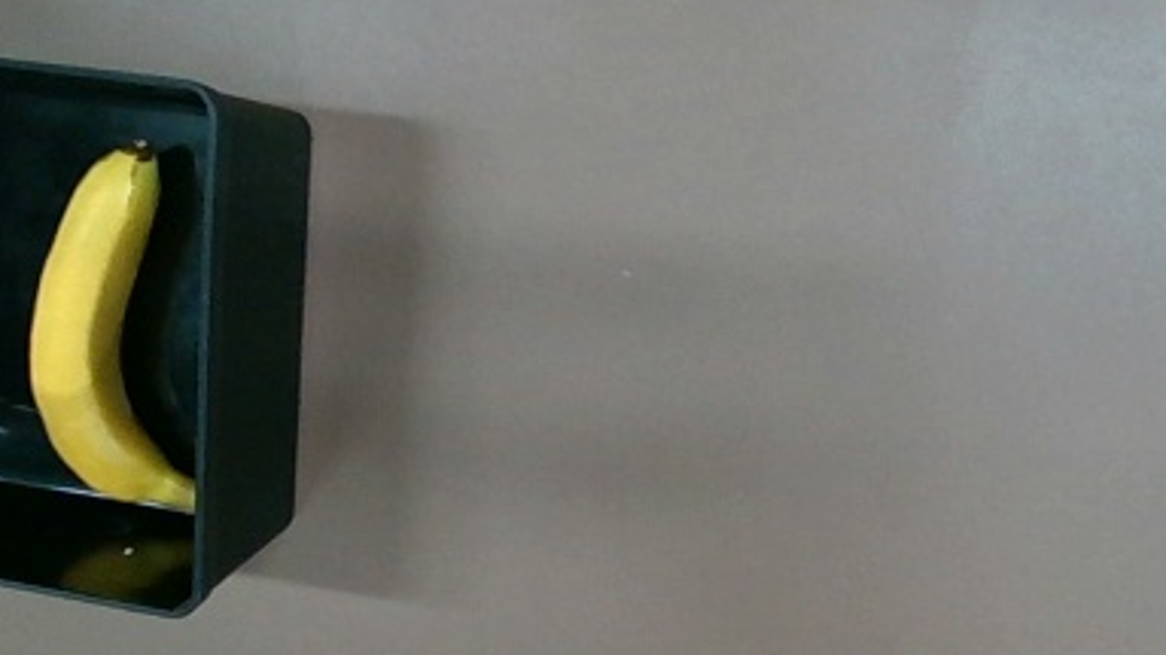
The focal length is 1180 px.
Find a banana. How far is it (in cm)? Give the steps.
Pixel: (95, 434)
Opposite edges: (84, 177), (119, 498)
Size in the image = sqrt((119 - 84)**2 + (498 - 177)**2) = 323 px
Actual size ~ 16.1 cm
Distance from the camera = focal length * actual size / size in the image = 1180 * 16.1 / 323 = 58.8 cm
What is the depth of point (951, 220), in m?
0.55
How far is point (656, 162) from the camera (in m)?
0.57
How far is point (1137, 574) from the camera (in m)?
0.56
